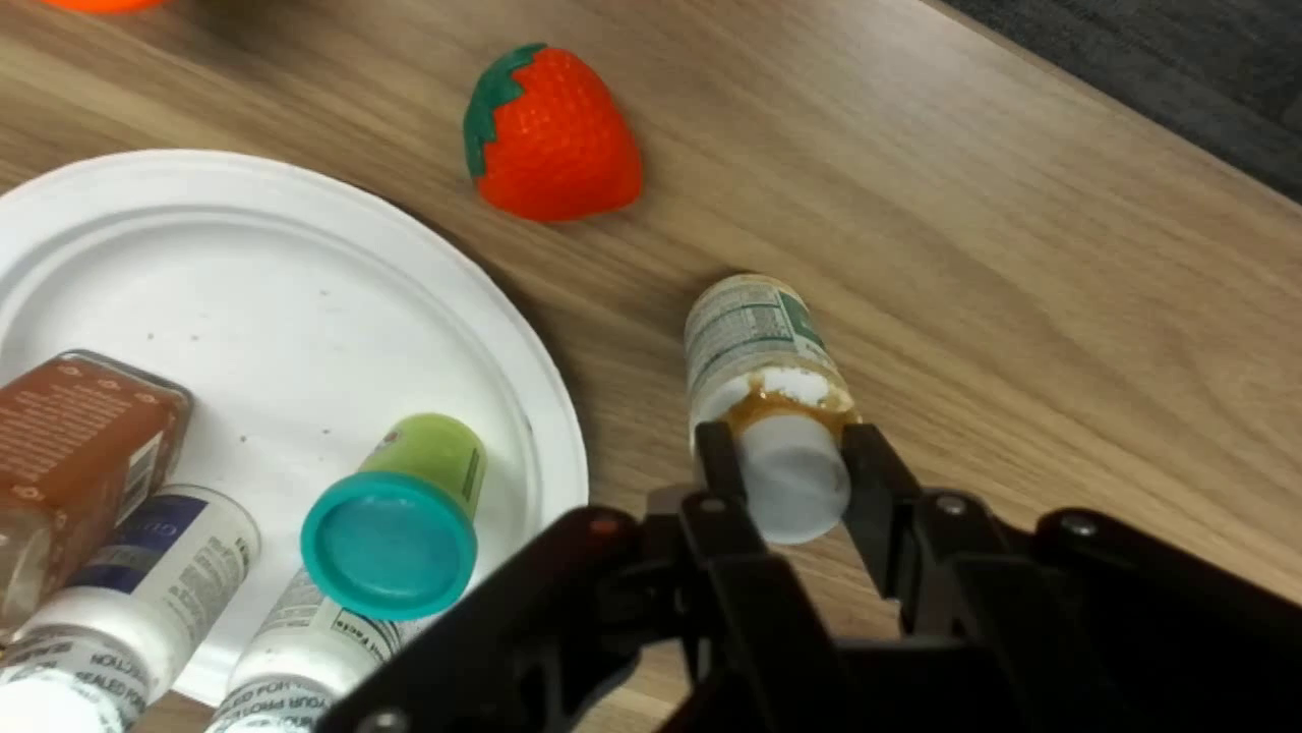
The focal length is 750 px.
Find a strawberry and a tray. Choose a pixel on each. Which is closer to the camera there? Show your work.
Strawberry: at (557, 137), depth ≈ 18.7 cm
Tray: at (304, 266), depth ≈ 24.0 cm
Comparison: 18.7 < 24.0
Closer to the camera: strawberry
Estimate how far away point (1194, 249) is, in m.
0.247
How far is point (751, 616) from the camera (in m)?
0.091
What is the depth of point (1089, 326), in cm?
25.7
